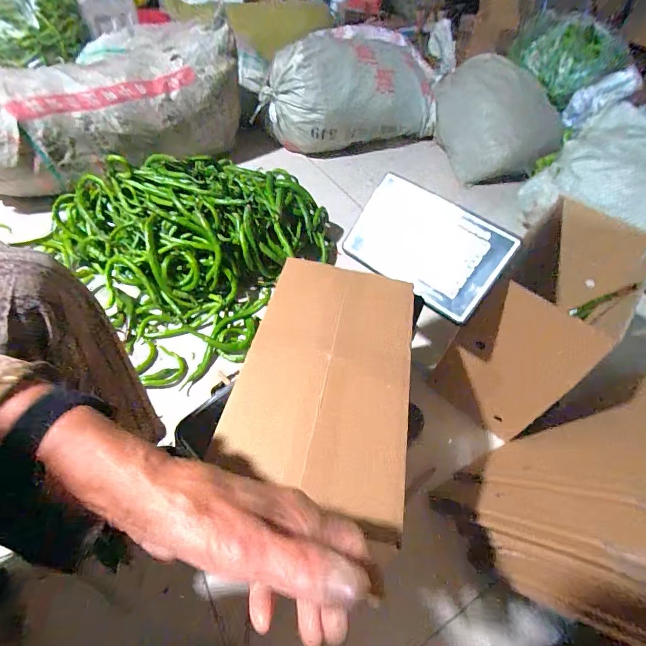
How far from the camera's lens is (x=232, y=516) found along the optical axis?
186mm

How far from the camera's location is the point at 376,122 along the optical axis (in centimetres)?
150.0

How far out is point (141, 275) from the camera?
0.831 m

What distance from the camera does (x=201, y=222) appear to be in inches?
33.11

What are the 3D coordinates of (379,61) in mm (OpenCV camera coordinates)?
(229, -1059, 1507)

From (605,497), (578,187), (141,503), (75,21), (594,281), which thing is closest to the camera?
(141,503)

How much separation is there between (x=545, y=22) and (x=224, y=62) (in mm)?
1394

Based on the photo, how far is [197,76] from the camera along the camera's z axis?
1.185 meters

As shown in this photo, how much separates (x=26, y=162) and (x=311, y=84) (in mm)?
927

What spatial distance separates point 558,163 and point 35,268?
52.35 inches

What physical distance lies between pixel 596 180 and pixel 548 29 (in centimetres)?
96.3

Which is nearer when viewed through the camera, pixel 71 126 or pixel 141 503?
pixel 141 503

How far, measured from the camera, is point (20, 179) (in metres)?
1.004

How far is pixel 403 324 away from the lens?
1.583 ft

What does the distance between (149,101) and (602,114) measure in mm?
1374

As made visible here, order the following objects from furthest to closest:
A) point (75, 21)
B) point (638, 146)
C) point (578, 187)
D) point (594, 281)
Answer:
point (75, 21) > point (578, 187) > point (638, 146) > point (594, 281)

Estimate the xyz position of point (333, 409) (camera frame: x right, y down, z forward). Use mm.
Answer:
(11, 93, 402)

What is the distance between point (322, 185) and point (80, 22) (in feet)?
3.731

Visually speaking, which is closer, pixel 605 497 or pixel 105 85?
pixel 605 497

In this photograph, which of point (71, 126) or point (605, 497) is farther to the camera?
point (71, 126)

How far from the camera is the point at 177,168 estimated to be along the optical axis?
0.937m

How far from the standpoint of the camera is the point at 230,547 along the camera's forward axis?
0.576ft

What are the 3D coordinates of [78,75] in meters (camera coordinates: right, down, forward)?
(-0.696, -0.705, 1.058)
